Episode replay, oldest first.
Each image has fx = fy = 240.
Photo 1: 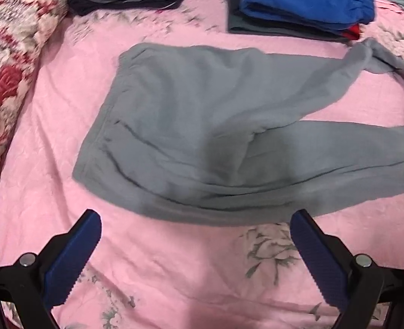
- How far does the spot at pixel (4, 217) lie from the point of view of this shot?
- The depth is 25.1 cm.
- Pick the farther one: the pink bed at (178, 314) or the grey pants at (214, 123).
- It's the grey pants.
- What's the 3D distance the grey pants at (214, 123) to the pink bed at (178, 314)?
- They're about 22.8 cm apart.
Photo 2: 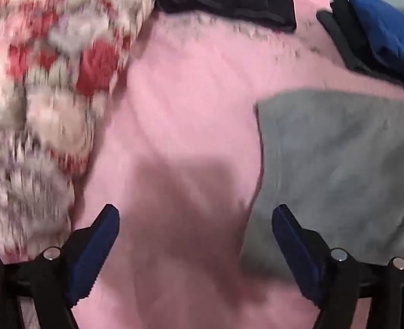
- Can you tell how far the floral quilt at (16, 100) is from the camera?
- Maybe 11.8 cm.
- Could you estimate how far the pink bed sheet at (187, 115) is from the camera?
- I'd estimate 24.9 cm.
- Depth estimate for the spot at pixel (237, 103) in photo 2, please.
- Looks like 26.4 cm.
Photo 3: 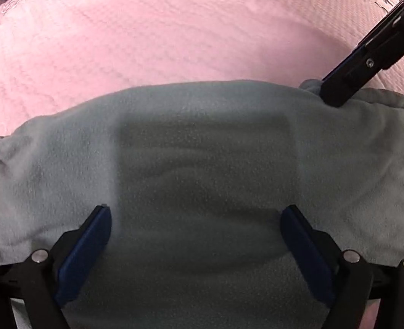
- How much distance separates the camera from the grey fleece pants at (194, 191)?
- The depth is 11.5 cm.
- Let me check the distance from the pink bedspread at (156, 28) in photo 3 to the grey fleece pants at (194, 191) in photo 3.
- Straight line: 15.1 cm.
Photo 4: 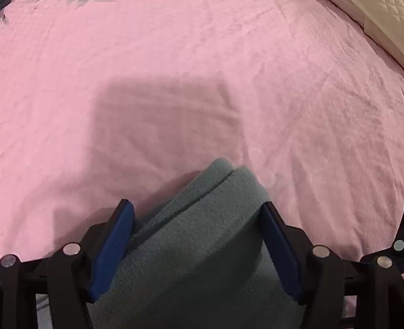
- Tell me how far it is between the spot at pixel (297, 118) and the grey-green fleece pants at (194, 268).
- About 12.4 cm, straight-line.
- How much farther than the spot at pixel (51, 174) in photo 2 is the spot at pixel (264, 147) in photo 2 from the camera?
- 8.9 cm farther.
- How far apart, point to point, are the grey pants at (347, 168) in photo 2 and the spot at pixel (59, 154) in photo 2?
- It's about 27.1 cm.
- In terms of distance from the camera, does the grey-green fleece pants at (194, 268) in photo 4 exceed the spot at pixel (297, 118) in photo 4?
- No.
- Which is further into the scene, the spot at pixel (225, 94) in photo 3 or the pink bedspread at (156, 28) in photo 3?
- The pink bedspread at (156, 28) in photo 3 is deeper.
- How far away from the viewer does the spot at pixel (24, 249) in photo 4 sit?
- The depth is 10.3 cm.
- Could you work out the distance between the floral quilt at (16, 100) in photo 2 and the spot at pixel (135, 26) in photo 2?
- The distance is about 18.0 cm.
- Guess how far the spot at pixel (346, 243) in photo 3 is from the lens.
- Somewhere near 11.0 cm.
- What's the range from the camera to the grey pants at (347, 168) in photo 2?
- I'd say 22.1 cm.
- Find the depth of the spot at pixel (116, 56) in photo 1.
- It's 34.0 cm away.
